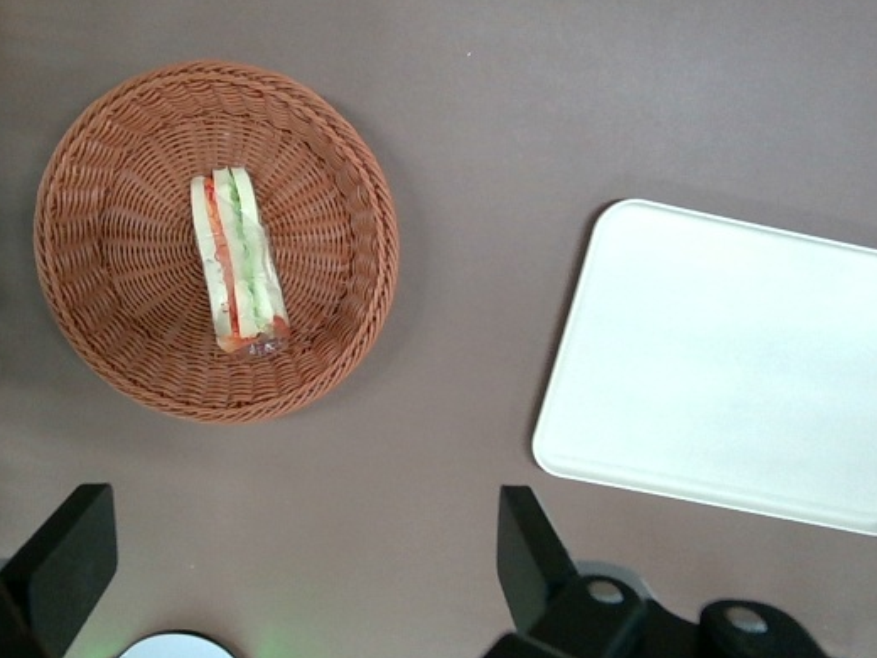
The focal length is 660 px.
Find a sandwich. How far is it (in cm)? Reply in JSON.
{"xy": [248, 311], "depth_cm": 47.3}
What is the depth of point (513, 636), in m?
0.087
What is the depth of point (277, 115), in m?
0.525
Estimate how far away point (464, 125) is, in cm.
55.2
